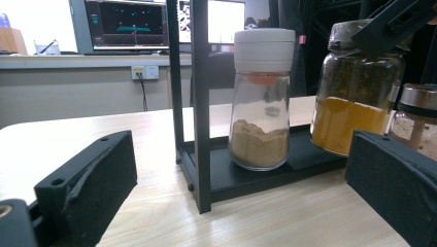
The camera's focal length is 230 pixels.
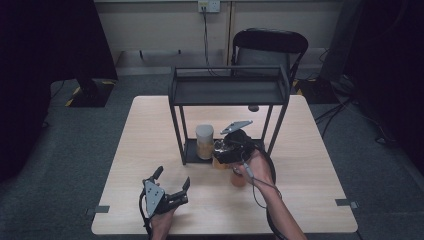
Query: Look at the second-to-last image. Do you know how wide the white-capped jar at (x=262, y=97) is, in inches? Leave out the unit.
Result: 2.6
